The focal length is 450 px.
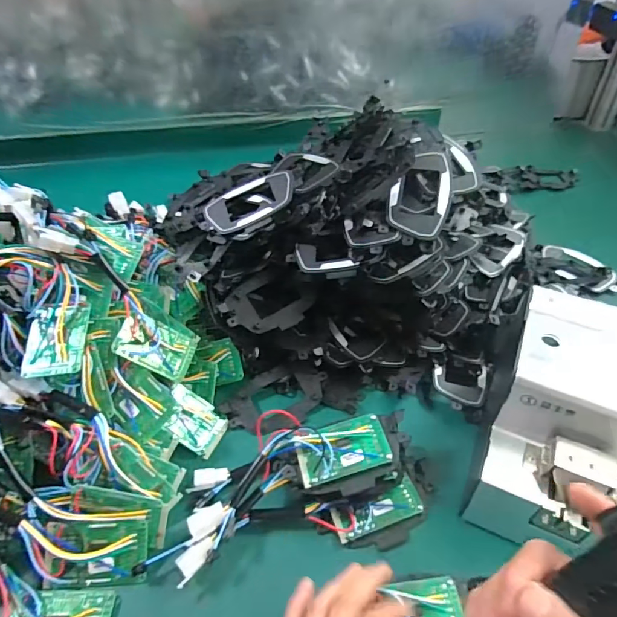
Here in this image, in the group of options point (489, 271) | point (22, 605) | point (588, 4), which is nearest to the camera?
point (22, 605)

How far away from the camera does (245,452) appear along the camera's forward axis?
460 millimetres

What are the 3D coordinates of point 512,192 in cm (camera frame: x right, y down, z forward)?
(37.3, -21.3, 80.2)

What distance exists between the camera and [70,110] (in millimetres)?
1077

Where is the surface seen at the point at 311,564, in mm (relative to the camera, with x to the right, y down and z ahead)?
(3, 219, 390)

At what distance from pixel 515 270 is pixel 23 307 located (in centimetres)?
51.3

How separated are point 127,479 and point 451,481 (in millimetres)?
289

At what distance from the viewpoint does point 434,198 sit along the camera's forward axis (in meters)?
0.452

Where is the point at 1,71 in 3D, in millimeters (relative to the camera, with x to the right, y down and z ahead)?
(-681, -528, 998)

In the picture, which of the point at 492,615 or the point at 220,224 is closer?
the point at 492,615

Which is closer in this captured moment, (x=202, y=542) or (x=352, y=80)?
(x=202, y=542)

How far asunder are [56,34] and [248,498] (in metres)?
1.250

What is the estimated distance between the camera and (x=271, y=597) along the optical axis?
380mm

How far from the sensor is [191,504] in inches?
16.30

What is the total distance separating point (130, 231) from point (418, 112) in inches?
27.22

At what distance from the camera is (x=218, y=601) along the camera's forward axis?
0.372 m

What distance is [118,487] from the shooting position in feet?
1.277

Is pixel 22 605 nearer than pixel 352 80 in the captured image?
Yes

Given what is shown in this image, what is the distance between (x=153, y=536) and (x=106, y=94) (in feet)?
3.701

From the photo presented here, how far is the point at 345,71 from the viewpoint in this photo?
43.50 inches

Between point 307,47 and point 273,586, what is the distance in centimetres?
115.7

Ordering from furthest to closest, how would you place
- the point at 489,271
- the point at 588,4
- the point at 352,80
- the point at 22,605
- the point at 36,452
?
1. the point at 352,80
2. the point at 588,4
3. the point at 489,271
4. the point at 36,452
5. the point at 22,605

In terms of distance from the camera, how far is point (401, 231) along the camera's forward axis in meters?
0.434
